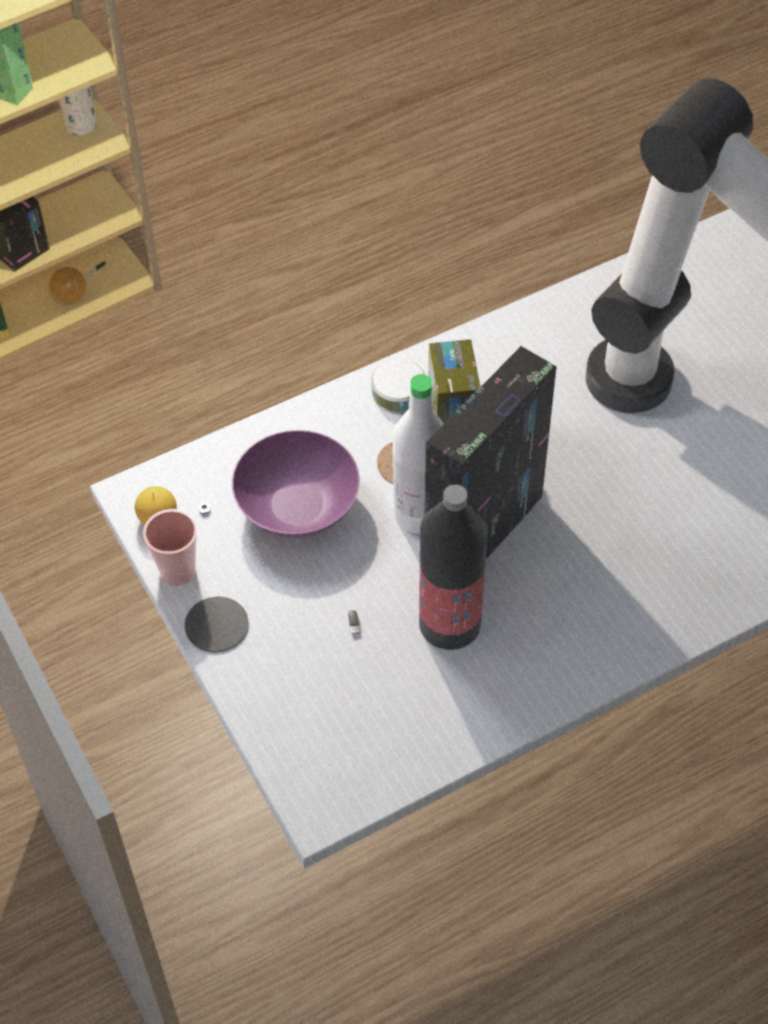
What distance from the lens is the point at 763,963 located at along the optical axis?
121.18 inches

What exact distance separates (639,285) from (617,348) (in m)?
0.131

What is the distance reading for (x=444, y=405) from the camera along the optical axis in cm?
251.3

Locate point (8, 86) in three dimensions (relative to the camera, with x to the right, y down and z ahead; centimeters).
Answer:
(-72.6, -82.3, 338.5)

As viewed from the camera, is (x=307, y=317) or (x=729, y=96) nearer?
(x=729, y=96)

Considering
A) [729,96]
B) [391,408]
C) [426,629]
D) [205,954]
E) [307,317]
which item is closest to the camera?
[729,96]

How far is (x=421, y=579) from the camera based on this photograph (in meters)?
2.344

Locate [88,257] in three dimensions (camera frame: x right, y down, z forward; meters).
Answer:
(-0.684, -0.589, 4.047)

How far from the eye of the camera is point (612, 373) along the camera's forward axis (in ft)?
8.733

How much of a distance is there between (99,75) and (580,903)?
6.056 ft

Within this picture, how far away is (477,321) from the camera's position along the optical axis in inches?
109.68

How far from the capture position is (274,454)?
8.522ft

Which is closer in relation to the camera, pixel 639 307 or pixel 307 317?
pixel 639 307

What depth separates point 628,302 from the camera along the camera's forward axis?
98.47 inches

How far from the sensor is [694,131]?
2.203m

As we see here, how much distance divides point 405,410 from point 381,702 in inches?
19.85

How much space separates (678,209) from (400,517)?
1.936ft

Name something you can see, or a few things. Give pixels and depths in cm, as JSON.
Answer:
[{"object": "box", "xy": [497, 445], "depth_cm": 231.1}, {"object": "bottle", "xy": [452, 571], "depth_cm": 227.5}]
